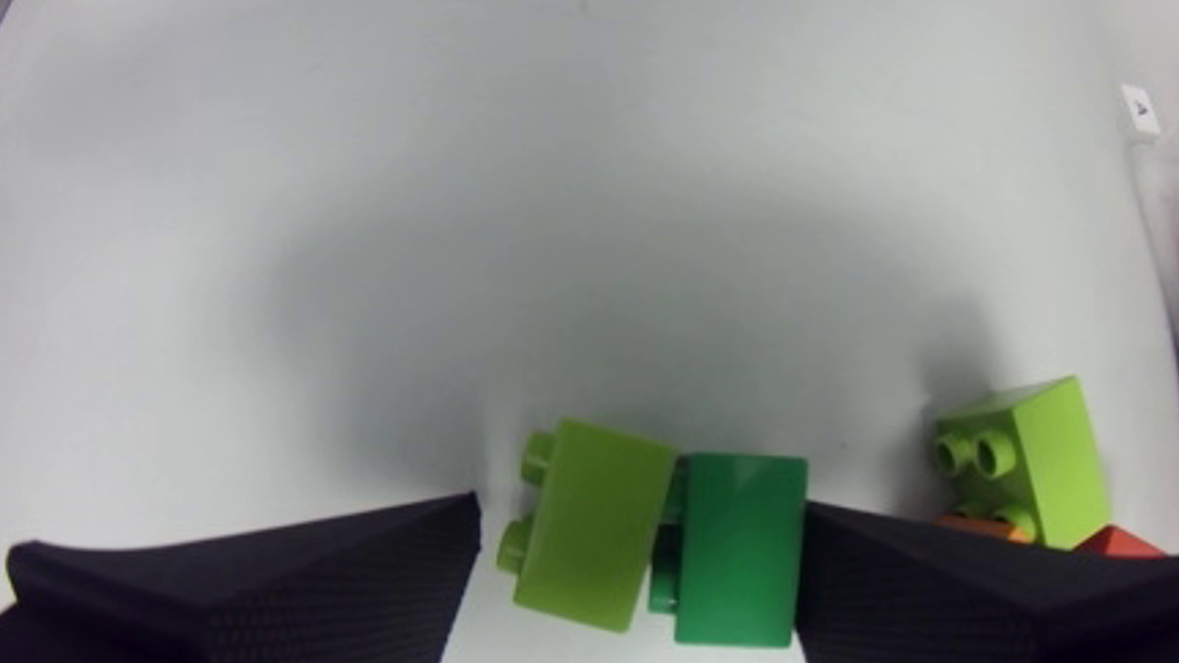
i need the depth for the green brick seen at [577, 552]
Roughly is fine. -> Close to 10 centimetres.
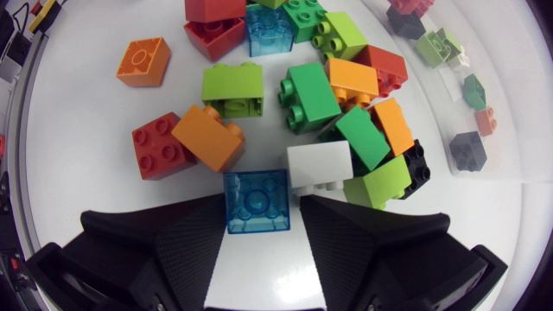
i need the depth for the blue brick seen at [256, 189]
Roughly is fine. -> Close to 10 centimetres.
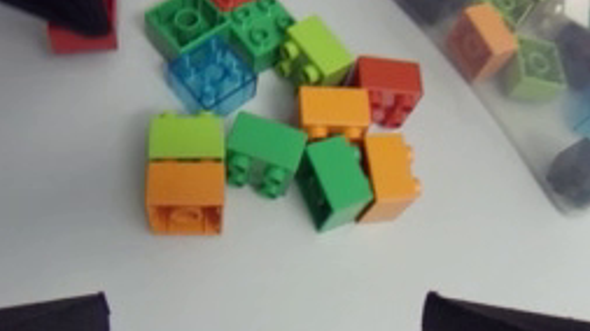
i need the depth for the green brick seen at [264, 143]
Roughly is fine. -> Close to 22 centimetres.
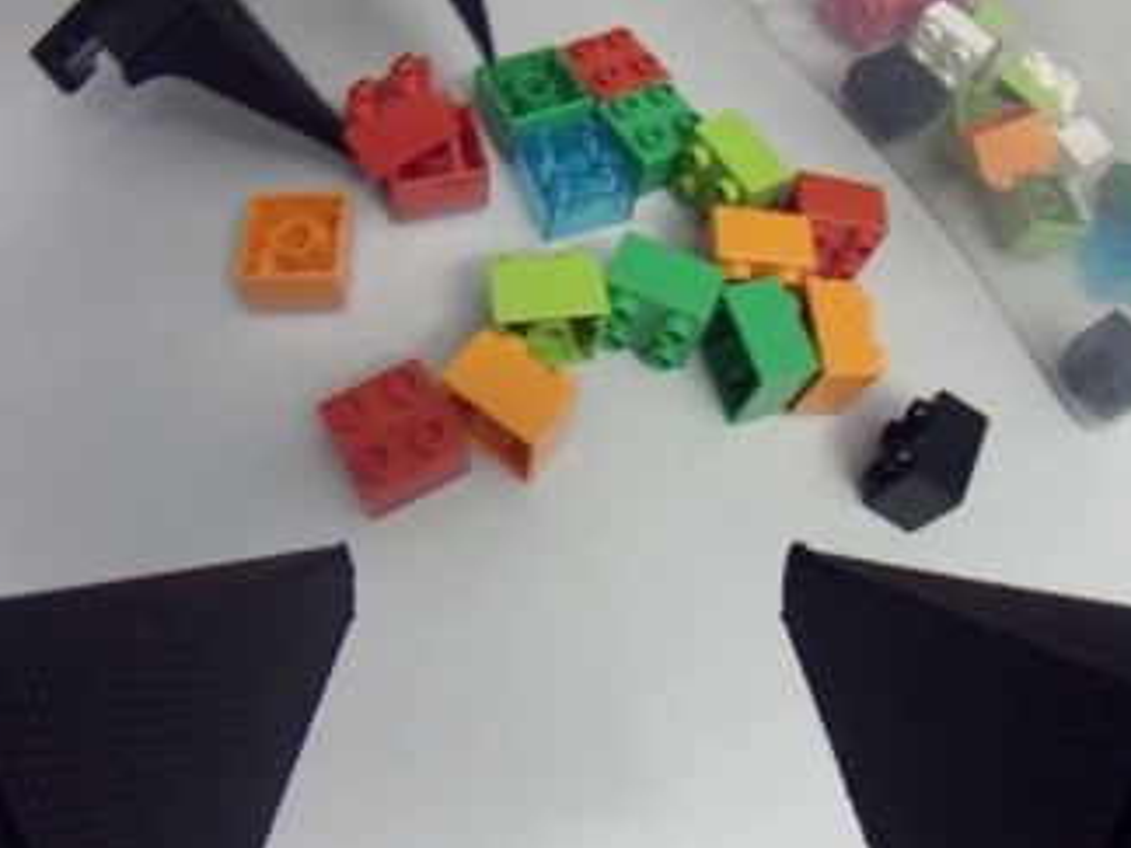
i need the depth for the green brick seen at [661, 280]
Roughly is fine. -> Close to 22 centimetres.
